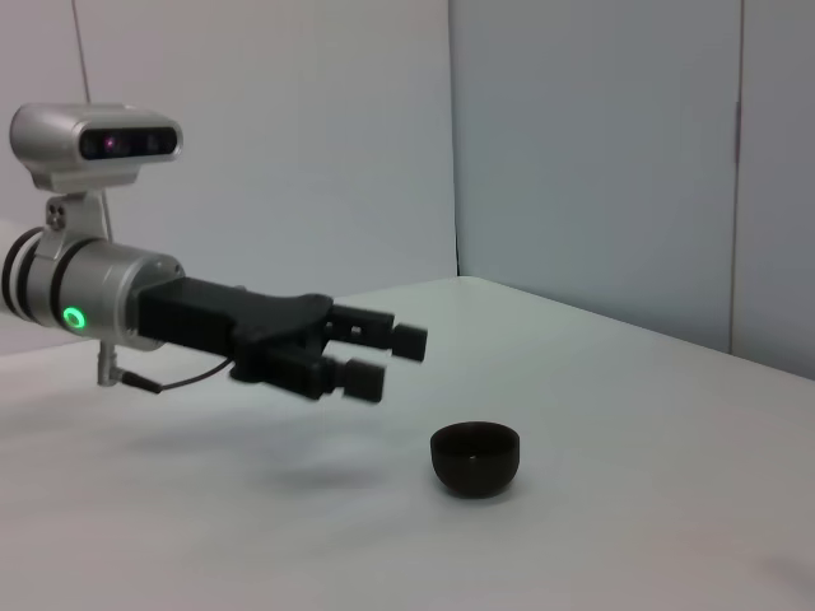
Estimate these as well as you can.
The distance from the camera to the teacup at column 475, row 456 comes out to 0.454m.
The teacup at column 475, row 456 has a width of 0.048m.
